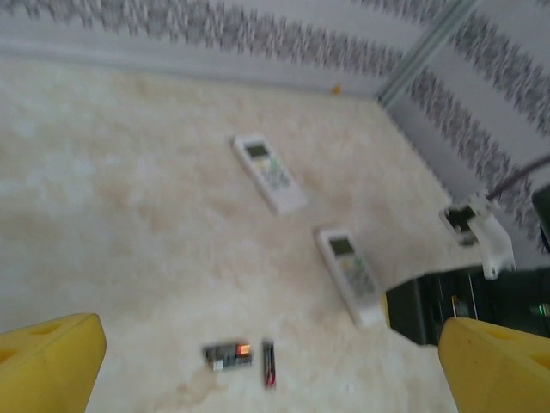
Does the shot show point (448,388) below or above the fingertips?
Below.

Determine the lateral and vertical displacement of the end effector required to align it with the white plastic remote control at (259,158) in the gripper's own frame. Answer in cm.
Left: 1.8 cm; down: 7.3 cm.

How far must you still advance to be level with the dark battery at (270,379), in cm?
14.5 cm.

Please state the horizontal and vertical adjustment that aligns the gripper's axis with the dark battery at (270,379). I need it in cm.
Left: 0.1 cm; down: 20.9 cm.

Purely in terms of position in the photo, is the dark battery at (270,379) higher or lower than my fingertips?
Lower.

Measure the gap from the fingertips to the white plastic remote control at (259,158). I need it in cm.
39.6 cm.

